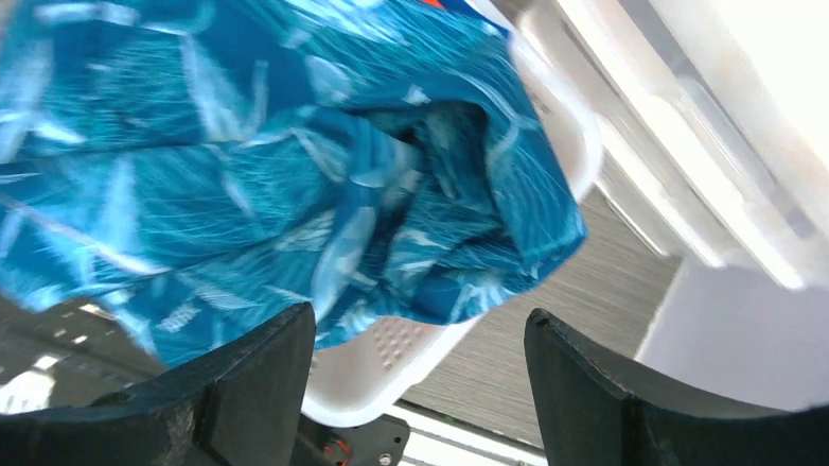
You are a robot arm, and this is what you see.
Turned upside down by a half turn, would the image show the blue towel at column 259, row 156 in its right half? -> Yes
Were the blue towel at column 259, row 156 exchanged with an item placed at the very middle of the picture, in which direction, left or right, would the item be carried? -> Left
